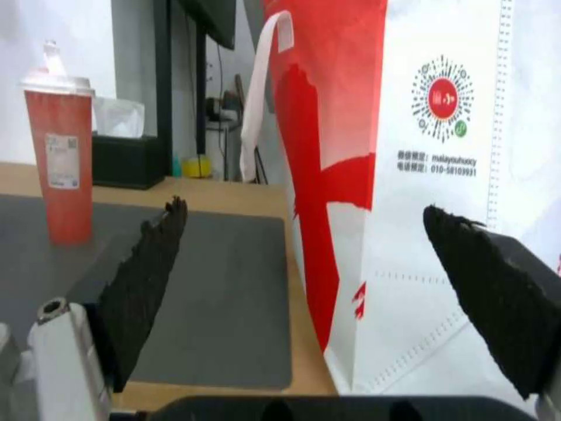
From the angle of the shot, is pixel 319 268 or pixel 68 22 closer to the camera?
pixel 319 268

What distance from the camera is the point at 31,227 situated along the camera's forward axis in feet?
1.585

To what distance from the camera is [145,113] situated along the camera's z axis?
3.331ft

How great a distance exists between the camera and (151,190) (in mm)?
730

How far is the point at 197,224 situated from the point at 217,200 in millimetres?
150

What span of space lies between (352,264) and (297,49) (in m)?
0.141

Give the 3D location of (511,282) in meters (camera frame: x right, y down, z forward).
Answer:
(0.065, 0.015, 0.079)

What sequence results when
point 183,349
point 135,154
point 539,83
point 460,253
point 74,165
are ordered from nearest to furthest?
1. point 460,253
2. point 539,83
3. point 183,349
4. point 74,165
5. point 135,154

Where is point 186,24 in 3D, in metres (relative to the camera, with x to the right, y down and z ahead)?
(-0.417, -0.617, 1.247)

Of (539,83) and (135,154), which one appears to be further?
(135,154)

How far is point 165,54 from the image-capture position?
917 millimetres

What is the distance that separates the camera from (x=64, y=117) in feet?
1.306

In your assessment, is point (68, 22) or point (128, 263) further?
point (68, 22)

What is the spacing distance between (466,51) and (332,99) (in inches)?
4.03

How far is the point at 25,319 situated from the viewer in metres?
0.298

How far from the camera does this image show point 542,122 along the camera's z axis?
0.705ft

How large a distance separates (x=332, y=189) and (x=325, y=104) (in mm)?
51

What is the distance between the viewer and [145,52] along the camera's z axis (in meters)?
0.988

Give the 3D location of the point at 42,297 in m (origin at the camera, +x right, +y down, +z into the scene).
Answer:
(-0.280, 0.077, 0.332)

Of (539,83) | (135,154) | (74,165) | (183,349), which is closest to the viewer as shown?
(539,83)

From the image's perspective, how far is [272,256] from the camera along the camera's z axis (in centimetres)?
48.2

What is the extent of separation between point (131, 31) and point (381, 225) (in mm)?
976

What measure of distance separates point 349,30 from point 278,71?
0.081 m
